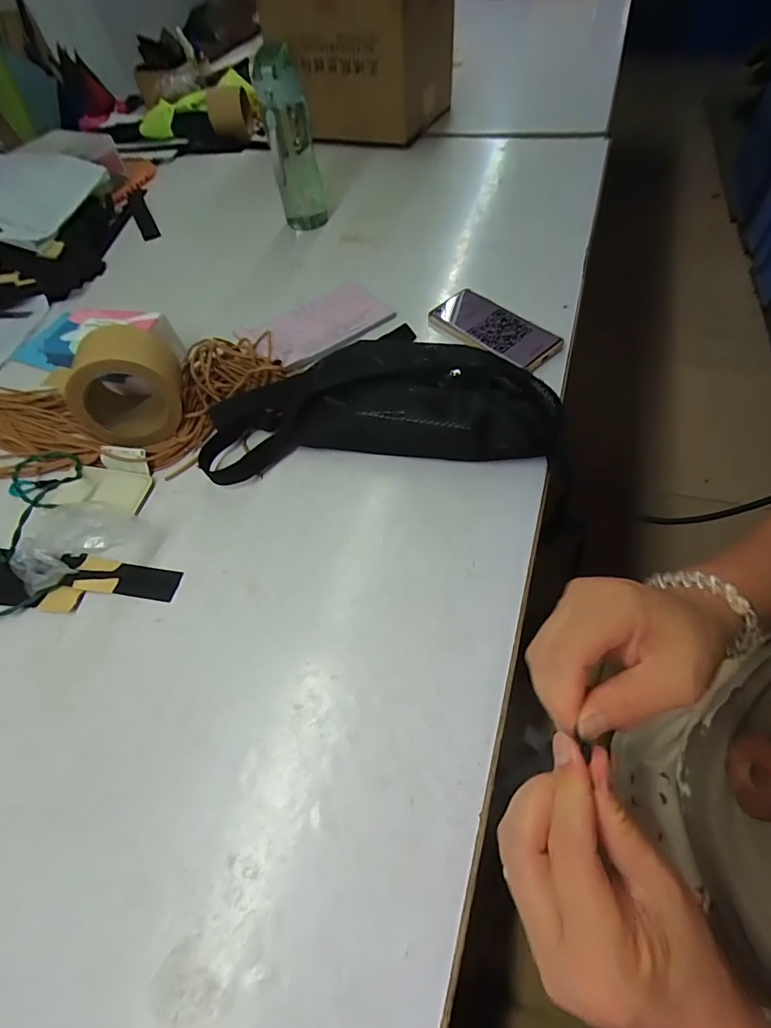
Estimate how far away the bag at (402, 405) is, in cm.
47.2
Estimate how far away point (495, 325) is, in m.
0.549
